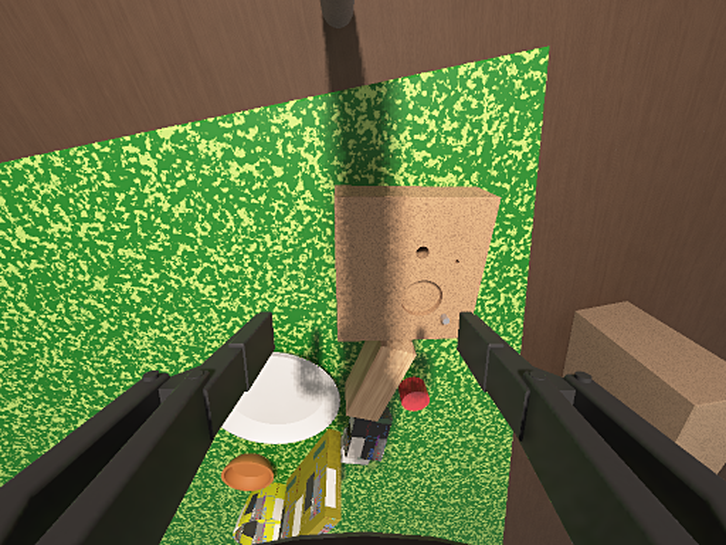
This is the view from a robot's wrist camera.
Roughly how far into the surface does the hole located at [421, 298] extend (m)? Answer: 0.008
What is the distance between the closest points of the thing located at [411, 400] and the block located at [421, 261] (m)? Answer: 0.114
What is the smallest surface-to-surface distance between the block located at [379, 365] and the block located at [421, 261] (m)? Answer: 0.007
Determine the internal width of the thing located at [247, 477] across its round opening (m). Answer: 0.076
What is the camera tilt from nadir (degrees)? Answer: 27
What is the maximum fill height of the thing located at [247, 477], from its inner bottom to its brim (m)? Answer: 0.016
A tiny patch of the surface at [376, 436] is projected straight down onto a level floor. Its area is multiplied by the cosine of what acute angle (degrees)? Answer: 18
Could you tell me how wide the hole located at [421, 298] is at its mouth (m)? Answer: 0.044
